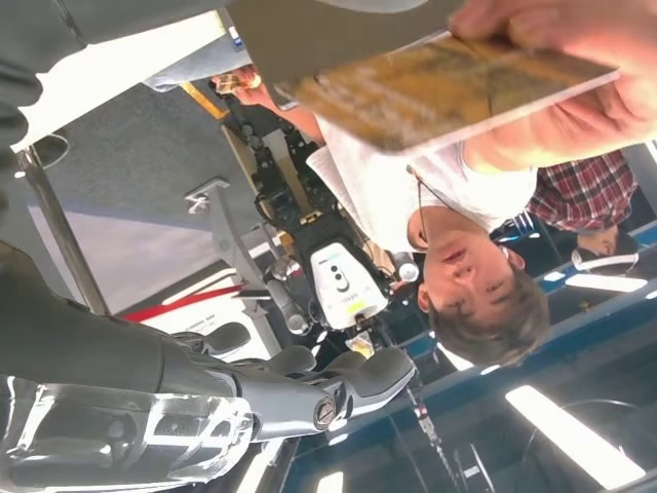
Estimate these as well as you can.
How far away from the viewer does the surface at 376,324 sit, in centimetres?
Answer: 214
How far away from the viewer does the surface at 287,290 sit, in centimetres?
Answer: 220
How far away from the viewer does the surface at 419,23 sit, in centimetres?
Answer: 23
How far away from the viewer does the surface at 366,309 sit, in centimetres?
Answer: 199
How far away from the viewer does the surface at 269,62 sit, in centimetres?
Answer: 25
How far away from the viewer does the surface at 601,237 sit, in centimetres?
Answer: 203
